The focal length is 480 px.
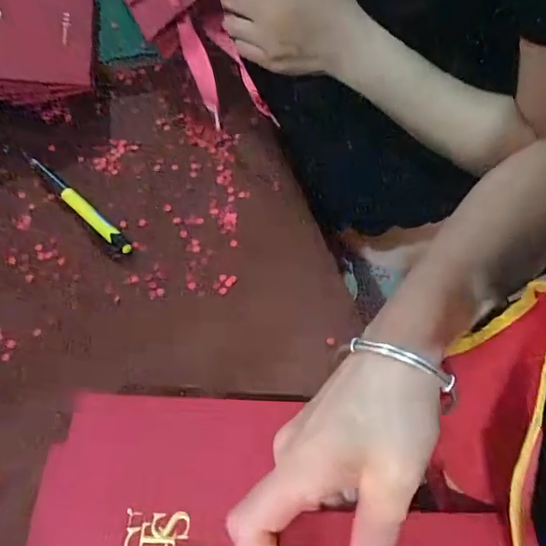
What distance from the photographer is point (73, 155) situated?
1.282 ft

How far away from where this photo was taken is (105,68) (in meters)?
0.428

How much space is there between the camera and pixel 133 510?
23.5 centimetres

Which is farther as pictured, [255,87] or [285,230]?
[255,87]

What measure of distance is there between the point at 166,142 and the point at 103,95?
0.083 meters

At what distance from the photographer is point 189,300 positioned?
33.2cm

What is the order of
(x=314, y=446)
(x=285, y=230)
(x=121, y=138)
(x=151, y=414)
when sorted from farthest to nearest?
(x=121, y=138) > (x=285, y=230) > (x=151, y=414) > (x=314, y=446)

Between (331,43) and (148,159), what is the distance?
0.579 ft

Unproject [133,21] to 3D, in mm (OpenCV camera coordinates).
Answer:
(-128, -231, 441)

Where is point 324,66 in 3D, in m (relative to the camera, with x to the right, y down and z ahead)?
(0.043, -0.173, 0.403)

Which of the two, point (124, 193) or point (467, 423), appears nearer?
point (467, 423)

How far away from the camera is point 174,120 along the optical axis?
16.18 inches

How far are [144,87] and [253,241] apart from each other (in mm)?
192

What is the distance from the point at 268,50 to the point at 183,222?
161mm

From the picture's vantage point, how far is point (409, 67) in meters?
0.403

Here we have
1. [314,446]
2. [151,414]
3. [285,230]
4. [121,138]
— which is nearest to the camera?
[314,446]

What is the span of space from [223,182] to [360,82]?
14.9cm

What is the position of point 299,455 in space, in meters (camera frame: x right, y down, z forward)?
(0.011, 0.075, 0.197)

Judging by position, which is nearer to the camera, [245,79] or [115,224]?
[115,224]

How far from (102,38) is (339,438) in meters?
0.397

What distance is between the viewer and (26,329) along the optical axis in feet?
1.055

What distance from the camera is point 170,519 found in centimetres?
23.5

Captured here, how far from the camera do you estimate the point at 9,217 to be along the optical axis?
361 mm
